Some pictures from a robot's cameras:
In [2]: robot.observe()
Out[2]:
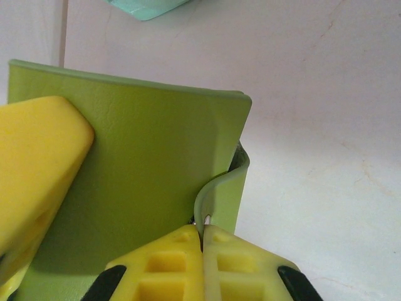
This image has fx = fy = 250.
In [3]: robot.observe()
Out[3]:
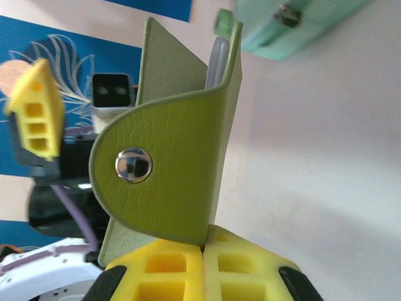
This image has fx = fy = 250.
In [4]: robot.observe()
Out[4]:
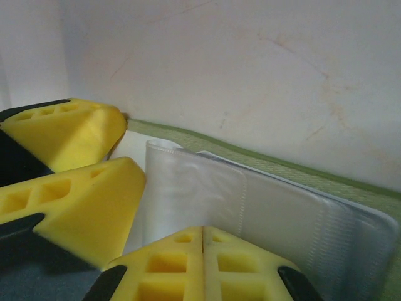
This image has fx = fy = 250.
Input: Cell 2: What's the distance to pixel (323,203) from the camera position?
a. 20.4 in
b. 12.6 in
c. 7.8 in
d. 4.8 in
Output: c. 7.8 in
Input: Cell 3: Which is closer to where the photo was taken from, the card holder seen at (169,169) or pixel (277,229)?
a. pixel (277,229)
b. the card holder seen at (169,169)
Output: b. the card holder seen at (169,169)
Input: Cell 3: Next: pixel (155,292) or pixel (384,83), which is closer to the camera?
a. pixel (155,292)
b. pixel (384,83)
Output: a. pixel (155,292)
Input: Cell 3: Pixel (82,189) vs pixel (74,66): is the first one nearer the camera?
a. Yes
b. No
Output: a. Yes
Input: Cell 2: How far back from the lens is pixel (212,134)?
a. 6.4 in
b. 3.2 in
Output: b. 3.2 in
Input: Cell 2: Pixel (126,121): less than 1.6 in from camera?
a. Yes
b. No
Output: b. No
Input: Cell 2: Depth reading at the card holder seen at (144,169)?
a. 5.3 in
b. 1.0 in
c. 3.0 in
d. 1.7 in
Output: c. 3.0 in
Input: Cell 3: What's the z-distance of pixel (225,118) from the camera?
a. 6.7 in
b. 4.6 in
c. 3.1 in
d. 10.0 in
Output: c. 3.1 in
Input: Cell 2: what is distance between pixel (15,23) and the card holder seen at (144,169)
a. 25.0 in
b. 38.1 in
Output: a. 25.0 in
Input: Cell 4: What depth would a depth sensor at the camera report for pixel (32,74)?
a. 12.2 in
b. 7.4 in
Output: a. 12.2 in
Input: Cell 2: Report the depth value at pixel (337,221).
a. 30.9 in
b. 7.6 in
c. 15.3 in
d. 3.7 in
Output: b. 7.6 in
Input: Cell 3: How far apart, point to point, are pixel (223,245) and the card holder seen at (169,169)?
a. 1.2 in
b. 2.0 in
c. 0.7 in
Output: a. 1.2 in
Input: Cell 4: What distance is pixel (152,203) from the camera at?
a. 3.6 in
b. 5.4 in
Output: b. 5.4 in
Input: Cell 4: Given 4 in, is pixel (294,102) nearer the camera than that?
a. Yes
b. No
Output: a. Yes
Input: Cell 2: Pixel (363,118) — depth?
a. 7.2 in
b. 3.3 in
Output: a. 7.2 in
